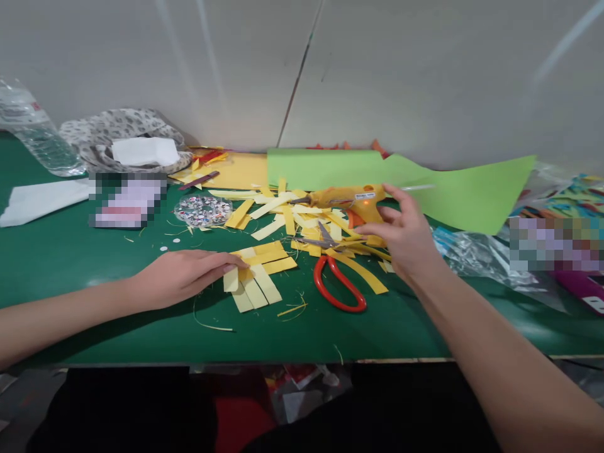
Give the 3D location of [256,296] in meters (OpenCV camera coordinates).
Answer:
(-0.058, 0.117, 0.245)

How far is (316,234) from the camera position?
1.163ft

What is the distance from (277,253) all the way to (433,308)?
0.595 feet

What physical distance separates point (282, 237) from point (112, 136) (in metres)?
0.456

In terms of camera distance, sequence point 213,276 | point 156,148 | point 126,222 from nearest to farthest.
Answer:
point 213,276, point 126,222, point 156,148

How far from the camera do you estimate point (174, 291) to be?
180mm

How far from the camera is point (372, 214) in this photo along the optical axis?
0.274 metres

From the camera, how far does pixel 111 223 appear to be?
0.246 meters

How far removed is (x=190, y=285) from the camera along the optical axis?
0.190 metres

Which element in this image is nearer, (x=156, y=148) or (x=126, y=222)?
(x=126, y=222)

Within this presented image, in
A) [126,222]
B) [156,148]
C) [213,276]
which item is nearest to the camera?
[213,276]

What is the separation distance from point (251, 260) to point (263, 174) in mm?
290

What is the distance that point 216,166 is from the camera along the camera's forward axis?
1.439ft

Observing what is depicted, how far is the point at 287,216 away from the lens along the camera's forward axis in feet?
1.154

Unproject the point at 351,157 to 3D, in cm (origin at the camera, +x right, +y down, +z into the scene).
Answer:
(12.3, -23.7, 56.1)

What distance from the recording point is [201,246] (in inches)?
10.81

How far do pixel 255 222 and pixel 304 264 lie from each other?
0.404 ft

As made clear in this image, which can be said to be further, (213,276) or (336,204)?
(336,204)

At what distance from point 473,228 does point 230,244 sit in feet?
1.610

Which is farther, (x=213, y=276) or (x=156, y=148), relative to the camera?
(x=156, y=148)

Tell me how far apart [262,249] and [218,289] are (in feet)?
0.323

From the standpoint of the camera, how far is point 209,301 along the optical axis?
221mm

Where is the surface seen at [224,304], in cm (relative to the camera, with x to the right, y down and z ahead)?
(-9.3, 12.5, 22.5)
